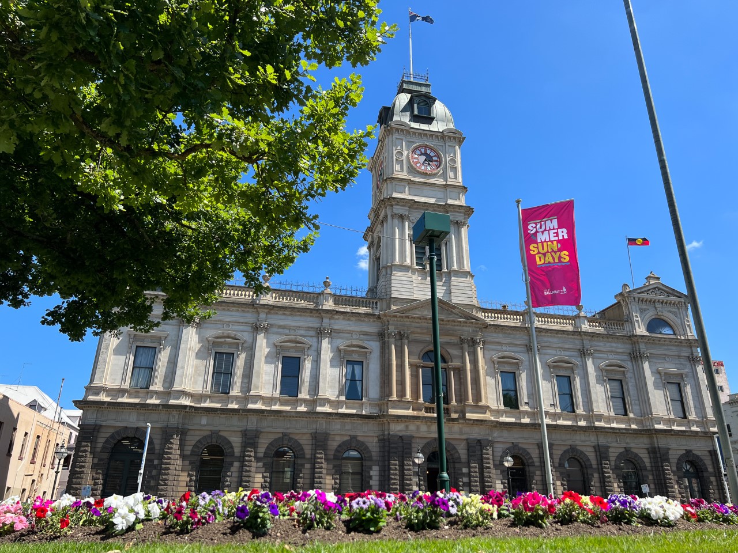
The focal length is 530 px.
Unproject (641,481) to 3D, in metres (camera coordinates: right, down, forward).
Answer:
(17.16, 12.95, 33.19)

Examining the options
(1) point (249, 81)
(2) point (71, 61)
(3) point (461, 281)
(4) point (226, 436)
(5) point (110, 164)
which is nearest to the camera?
(2) point (71, 61)

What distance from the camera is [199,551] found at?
7.46 metres

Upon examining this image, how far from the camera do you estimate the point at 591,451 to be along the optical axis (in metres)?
33.2

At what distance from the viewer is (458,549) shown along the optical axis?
24.7 ft

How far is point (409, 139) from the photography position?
127 feet

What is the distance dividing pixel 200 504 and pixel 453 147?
34.1m

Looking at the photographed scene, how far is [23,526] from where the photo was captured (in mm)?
9336

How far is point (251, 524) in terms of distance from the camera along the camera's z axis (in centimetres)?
891

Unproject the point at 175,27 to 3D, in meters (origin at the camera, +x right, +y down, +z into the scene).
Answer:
(-2.62, -3.37, 7.12)

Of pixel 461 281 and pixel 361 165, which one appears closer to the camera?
pixel 361 165

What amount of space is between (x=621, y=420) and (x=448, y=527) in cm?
2916

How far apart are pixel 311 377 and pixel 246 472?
629cm

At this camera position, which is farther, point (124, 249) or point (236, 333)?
point (236, 333)

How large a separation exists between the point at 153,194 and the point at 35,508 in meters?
6.99

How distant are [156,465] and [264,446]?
18.3 feet

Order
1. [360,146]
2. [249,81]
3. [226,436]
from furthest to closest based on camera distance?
[226,436], [360,146], [249,81]

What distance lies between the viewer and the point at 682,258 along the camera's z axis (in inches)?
518

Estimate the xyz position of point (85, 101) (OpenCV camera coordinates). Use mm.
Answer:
(-5772, -3568, 10711)

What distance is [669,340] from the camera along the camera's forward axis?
36938 millimetres

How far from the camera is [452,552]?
7262 millimetres

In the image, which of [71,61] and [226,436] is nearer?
[71,61]

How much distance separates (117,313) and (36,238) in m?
4.54
